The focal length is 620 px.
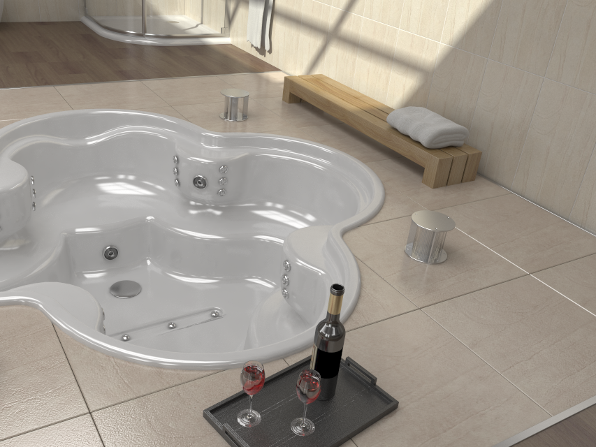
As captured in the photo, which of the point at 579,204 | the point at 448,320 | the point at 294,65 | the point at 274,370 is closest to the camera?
the point at 274,370

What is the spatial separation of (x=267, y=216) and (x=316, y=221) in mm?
251

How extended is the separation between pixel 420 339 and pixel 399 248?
1.69 ft

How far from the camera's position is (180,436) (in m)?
1.35

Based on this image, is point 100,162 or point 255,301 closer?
point 255,301

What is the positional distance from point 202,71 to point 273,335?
2.26m

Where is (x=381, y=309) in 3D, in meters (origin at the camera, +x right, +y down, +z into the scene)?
(0.25, 0.26, 1.86)

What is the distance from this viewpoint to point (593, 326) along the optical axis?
191cm

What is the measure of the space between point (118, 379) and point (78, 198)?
183 centimetres

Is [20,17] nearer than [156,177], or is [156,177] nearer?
[156,177]

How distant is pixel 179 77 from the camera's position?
382cm

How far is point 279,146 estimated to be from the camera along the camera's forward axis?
3.04m

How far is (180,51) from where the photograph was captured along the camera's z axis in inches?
174

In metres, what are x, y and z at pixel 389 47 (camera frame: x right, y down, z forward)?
(0.48, -0.93, 3.30)

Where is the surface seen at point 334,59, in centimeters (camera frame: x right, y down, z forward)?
(21, -98, 372)

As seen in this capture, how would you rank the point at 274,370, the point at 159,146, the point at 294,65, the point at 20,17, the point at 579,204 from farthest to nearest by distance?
the point at 20,17 → the point at 294,65 → the point at 159,146 → the point at 579,204 → the point at 274,370

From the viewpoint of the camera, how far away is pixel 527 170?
2696 mm

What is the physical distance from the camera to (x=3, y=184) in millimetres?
2438

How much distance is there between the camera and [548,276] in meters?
2.15

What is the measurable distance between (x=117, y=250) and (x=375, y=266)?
1436 mm

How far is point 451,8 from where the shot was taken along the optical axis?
2.90 m

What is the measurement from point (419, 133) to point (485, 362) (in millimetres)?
1296

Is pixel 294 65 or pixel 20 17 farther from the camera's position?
pixel 20 17
